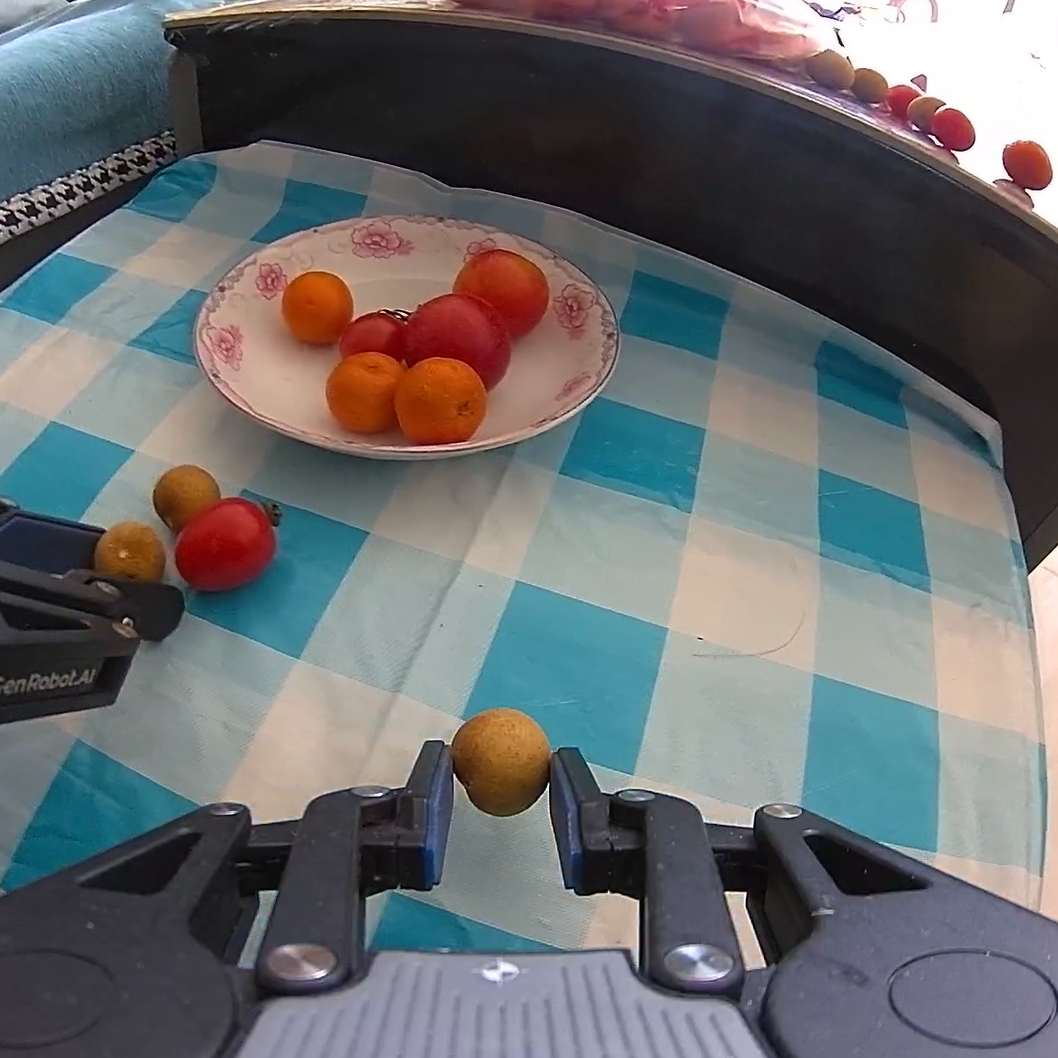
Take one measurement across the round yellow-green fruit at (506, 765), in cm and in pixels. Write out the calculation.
Physical size ≈ 2.4 cm
Edges: (476, 715), (531, 806)
Apparent size = √((531 − 476)² + (806 − 715)²) = 106 px
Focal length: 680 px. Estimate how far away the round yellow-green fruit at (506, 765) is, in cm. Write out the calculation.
Distance = focal length × physical size ÷ apparent size = 680 × 2.4 ÷ 106 = 15.4 cm
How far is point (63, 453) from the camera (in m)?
0.25
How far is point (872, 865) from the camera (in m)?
0.07
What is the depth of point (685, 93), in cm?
24.4
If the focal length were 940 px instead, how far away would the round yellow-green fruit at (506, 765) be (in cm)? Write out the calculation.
Distance = focal length × physical size ÷ apparent size = 940 × 2.4 ÷ 106 = 21.3 cm
